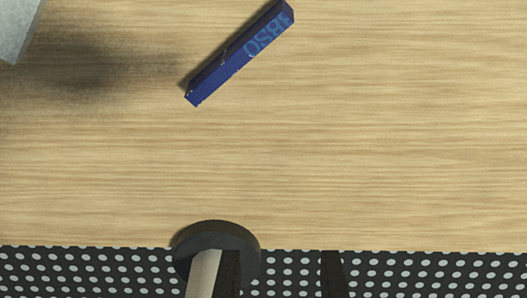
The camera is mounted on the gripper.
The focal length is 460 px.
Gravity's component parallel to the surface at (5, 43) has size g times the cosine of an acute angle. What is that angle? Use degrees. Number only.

90

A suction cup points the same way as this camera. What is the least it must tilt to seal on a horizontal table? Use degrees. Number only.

35

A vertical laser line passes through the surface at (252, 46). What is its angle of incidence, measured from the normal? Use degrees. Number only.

0

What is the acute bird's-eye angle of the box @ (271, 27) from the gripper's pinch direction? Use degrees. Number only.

42

